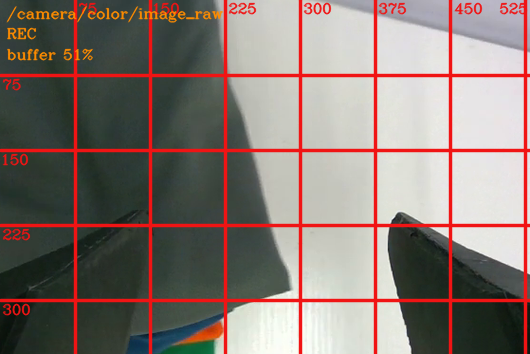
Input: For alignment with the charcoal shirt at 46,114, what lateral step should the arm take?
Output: 108 millimetres to the left.
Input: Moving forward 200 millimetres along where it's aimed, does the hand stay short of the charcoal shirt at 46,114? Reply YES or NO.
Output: NO.
